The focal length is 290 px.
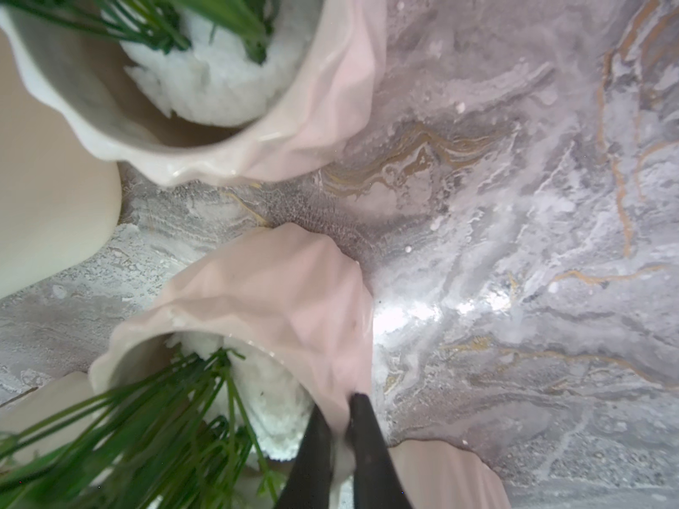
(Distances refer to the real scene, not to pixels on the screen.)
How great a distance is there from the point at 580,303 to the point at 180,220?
21.1 cm

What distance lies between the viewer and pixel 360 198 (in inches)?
5.54

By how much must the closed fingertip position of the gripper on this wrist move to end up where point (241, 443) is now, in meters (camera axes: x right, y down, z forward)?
(-0.036, 0.014, 0.008)

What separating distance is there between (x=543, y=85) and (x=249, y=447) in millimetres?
173

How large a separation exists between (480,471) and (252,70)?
21.3 centimetres

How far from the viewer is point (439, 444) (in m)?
0.176

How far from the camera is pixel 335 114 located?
7.2 centimetres

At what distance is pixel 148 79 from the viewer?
0.263 feet

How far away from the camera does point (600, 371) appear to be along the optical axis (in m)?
0.148

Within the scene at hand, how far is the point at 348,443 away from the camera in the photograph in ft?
0.277

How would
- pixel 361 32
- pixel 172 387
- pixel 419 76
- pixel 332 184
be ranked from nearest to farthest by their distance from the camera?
pixel 361 32
pixel 172 387
pixel 419 76
pixel 332 184

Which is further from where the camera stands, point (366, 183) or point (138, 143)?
point (366, 183)

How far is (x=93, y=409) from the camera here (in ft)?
0.284

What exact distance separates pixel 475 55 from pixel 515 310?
111 millimetres

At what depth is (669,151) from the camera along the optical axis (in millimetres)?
115

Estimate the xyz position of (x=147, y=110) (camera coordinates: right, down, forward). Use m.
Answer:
(-0.055, -0.039, 0.081)

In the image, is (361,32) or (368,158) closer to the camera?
(361,32)

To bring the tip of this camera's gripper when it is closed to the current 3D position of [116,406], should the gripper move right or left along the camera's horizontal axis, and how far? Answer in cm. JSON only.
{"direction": "left", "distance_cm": 7.1}

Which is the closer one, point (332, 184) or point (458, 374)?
point (332, 184)

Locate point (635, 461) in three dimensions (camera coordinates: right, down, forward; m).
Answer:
(0.163, 0.106, 0.160)

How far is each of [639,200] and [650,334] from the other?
6.3 centimetres

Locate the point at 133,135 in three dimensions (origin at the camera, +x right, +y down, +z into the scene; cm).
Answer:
(-5.2, -2.8, 7.2)

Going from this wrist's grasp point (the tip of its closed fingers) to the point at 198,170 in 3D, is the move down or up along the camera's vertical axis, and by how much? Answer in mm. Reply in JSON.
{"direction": "up", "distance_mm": 67}

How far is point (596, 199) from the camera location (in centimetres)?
12.4

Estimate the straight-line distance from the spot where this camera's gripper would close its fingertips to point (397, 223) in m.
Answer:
0.083

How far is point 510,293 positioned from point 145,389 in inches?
6.30

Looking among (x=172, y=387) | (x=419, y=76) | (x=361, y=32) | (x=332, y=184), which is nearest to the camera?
(x=361, y=32)
